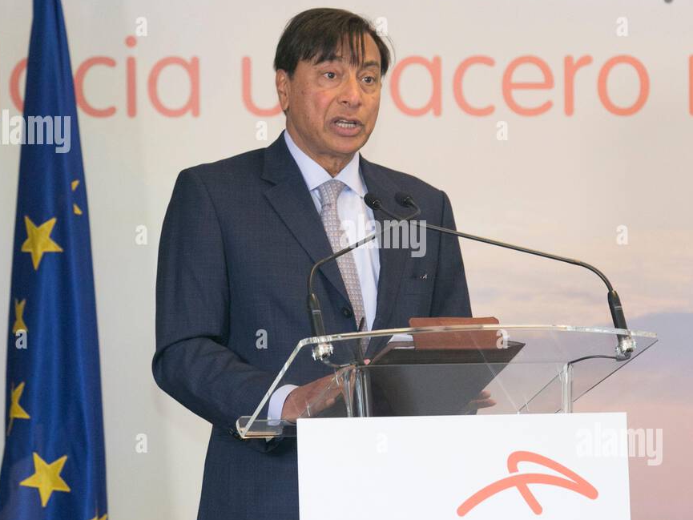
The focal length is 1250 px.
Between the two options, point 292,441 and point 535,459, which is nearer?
point 535,459

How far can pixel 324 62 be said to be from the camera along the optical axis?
3.01 metres

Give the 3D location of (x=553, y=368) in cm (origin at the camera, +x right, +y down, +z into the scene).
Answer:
(37, 19, 223)

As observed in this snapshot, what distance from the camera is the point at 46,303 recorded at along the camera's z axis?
398 centimetres

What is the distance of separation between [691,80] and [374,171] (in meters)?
1.73

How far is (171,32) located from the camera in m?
4.32

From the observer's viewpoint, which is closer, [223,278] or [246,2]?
[223,278]

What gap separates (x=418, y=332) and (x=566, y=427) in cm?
28

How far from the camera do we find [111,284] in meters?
4.28

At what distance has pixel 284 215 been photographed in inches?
113

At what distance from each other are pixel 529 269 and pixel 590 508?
240cm

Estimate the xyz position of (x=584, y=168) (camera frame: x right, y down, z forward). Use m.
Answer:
(0.83, -0.32, 4.35)

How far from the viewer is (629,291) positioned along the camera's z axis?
4.32m

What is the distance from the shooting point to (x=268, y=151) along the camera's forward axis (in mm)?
3043

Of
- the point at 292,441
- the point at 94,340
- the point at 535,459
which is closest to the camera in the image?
the point at 535,459

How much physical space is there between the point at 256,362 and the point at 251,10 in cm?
192

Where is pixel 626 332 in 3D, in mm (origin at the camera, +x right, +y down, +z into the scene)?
(478, 123, 2119)

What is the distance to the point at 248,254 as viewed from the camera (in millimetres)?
2815

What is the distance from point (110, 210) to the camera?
4301mm

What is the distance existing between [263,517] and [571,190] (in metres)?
2.14

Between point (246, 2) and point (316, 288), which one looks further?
point (246, 2)

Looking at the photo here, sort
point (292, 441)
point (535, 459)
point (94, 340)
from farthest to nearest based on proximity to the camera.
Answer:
point (94, 340), point (292, 441), point (535, 459)

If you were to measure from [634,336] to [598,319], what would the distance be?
2.12 metres
